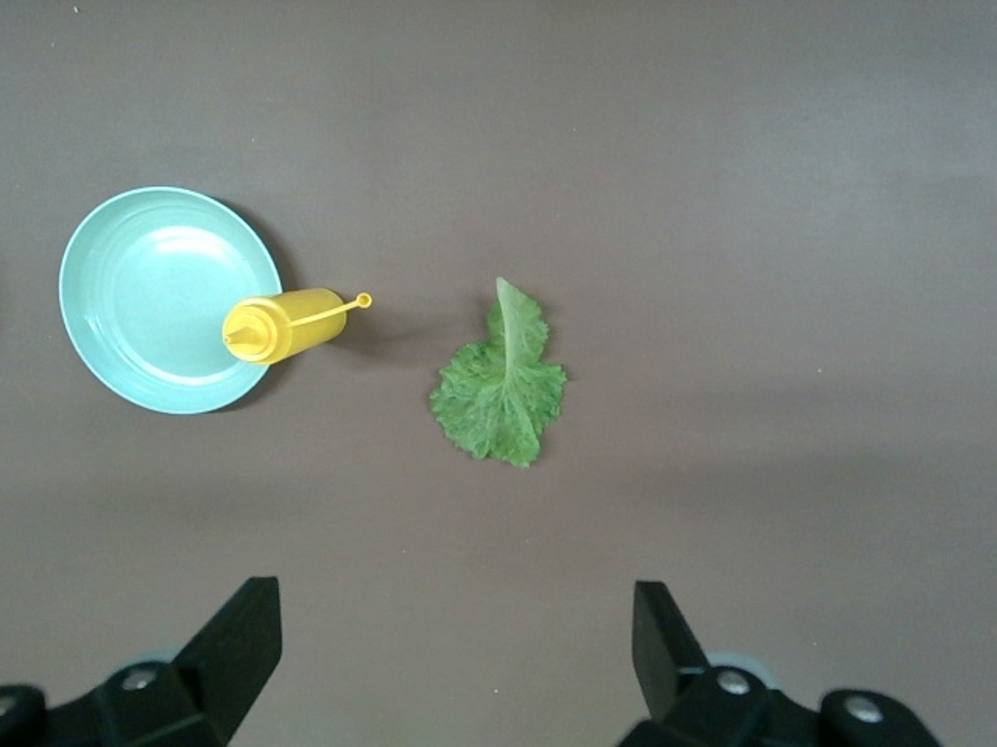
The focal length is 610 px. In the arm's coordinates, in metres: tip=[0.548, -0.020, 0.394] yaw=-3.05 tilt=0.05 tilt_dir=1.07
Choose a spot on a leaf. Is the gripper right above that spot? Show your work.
Leaf: at (496, 397)
Where the gripper would land: (499, 373)
Gap right in the image ≈ -0.003 m
Gap up in the image ≈ -0.022 m
Image right, in the arm's axes = (cos(yaw), sin(yaw)) = (cos(-3.05), sin(-3.05)) = (-0.996, -0.091)
Image up, in the arm's axes = (-sin(yaw), cos(yaw)) = (0.091, -0.996)
Move = gap right × image right + gap up × image up = -0.003 × (-0.996, -0.091) + (-0.022) × (0.091, -0.996) = (0.001, 0.022) m
Goal = tip + move = (0.548, -0.020) + (0.001, 0.022) = (0.549, 0.002) m
Distance to move = √(0.001² + 0.022²) = 0.022 m
Lined up (within 0.02 m)? 0.022 ≥ 0.02, so no
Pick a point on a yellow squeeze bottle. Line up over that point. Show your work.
Yellow squeeze bottle: at (268, 327)
Where the gripper would land: (499, 373)
Gap right in the image ≈ -0.149 m
Gap up in the image ≈ 0.056 m
Image right, in the arm's axes = (cos(yaw), sin(yaw)) = (cos(-3.05), sin(-3.05)) = (-0.996, -0.091)
Image up, in the arm's axes = (-sin(yaw), cos(yaw)) = (0.091, -0.996)
Move = gap right × image right + gap up × image up = -0.149 × (-0.996, -0.091) + 0.056 × (0.091, -0.996) = (0.153, -0.042) m
Goal = tip + move = (0.548, -0.020) + (0.153, -0.042) = (0.701, -0.062) m
Distance to move = √(0.153² + (-0.042)²) = 0.159 m
Lined up to begin with (within 0.02 m)? 0.159 ≥ 0.02, so no
